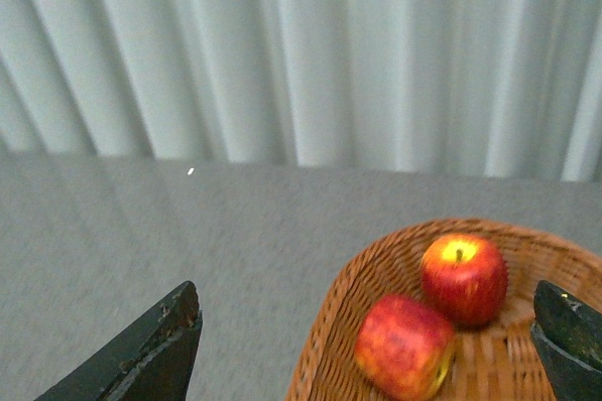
Prompt: Does the wicker basket @ 496,393 fall inside a 20 cm radius around the gripper's fingertips?
Response: no

Prompt: Based on this photo, does the apple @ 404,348 appear left of the end effector?
Response: no

